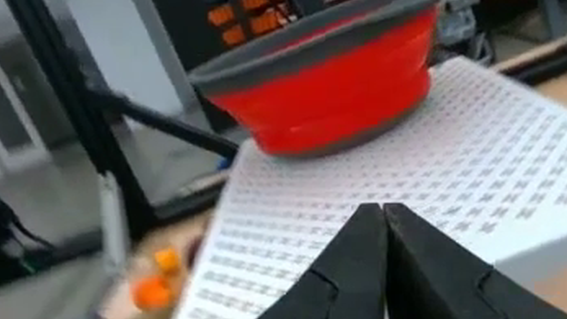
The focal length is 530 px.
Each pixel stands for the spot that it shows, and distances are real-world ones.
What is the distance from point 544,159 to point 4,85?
580.6 centimetres

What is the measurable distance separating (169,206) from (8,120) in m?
5.172

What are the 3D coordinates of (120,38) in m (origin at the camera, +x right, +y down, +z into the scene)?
(-1.617, -1.212, 5.369)

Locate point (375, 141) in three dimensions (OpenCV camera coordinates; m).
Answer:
(0.061, -0.012, 0.345)

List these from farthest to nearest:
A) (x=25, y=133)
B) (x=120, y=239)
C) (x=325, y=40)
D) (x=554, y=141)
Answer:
(x=25, y=133), (x=120, y=239), (x=325, y=40), (x=554, y=141)

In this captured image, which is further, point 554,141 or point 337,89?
point 337,89

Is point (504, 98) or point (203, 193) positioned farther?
point (203, 193)

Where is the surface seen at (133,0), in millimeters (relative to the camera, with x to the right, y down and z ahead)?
(-1454, -1550, 5217)

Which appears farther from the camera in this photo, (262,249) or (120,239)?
(120,239)

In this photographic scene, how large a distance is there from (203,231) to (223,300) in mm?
501

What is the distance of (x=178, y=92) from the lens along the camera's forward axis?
553.5 centimetres

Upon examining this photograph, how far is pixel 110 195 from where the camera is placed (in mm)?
781

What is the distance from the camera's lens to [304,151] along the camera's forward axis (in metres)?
0.356

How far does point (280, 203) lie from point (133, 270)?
45.4 centimetres

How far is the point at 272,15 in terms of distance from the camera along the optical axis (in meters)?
2.859

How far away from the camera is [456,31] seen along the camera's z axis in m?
2.331

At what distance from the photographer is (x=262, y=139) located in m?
0.380

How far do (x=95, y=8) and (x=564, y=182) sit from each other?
563.5cm

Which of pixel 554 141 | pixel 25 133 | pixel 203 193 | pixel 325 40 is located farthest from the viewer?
pixel 25 133

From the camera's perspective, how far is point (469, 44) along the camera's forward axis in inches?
93.09

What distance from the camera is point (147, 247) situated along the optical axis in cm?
77.2

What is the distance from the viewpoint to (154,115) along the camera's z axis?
2.534ft

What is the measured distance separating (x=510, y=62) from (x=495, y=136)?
0.608m
